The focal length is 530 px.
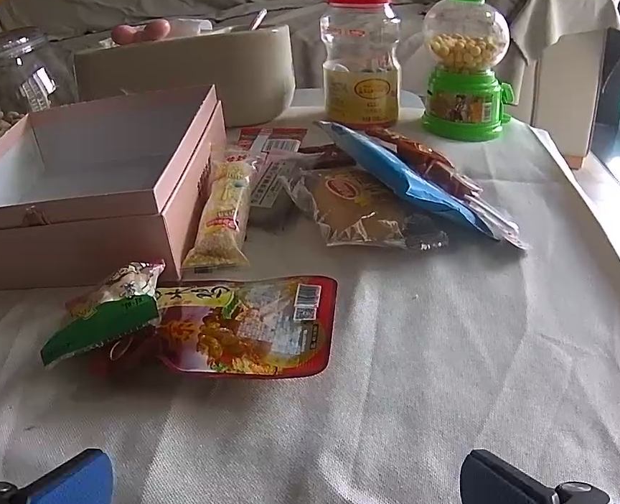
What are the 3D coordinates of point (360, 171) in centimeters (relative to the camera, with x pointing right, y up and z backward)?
(3.6, 5.8, -38.3)

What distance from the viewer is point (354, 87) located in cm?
52.2

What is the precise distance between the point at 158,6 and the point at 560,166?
203.5cm

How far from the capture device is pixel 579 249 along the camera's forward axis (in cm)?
35.1

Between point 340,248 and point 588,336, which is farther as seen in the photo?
point 340,248

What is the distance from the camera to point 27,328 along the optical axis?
12.08 inches

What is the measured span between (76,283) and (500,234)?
0.293 metres

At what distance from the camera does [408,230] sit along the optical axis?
347mm

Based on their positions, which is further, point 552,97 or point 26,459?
point 552,97

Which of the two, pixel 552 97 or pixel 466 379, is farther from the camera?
pixel 552 97

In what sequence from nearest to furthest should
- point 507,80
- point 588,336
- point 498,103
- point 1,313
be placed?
point 588,336, point 1,313, point 498,103, point 507,80

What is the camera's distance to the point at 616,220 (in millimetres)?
1460

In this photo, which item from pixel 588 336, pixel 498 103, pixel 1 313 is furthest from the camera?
pixel 498 103

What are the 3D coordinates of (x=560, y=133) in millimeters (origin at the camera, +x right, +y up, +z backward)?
(837, 419, -1645)

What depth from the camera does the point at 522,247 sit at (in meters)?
0.353

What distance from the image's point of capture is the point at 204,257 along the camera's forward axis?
1.135 ft

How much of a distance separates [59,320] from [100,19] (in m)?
2.176

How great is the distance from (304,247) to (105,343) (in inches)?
5.90

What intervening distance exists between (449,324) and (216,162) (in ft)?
0.766

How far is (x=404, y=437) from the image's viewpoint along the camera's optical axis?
230 mm

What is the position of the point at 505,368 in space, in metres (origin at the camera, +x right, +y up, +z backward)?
(0.103, -0.058, -0.262)

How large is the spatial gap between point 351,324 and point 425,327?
0.041 meters

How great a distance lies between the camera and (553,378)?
254 millimetres
